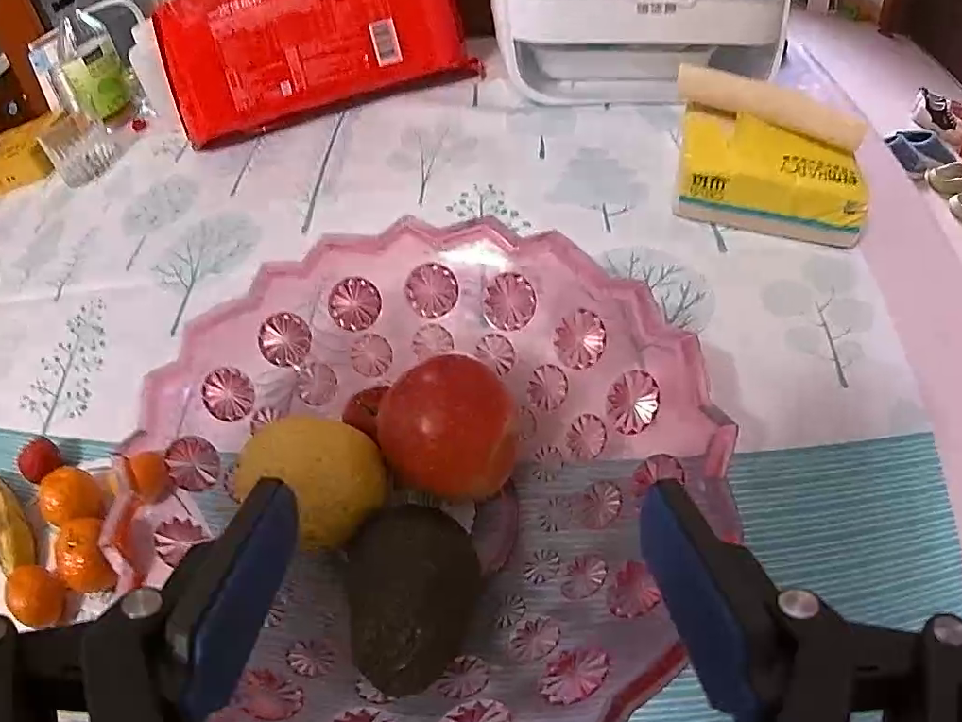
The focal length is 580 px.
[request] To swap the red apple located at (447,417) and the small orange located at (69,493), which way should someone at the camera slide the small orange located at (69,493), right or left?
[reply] right
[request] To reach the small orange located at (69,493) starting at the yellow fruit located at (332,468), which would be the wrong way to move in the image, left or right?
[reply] right
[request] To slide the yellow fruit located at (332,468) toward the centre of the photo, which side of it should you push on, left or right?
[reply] left
